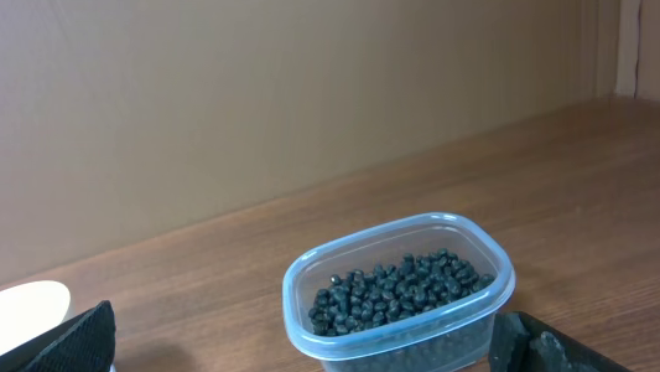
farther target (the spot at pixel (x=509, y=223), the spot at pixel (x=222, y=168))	the spot at pixel (x=222, y=168)
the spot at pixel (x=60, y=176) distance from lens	0.576 m
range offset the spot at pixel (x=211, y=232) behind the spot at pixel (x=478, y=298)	0.341 m
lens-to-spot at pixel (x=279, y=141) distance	0.615 m
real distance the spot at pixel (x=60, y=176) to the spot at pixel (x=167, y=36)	0.267 m
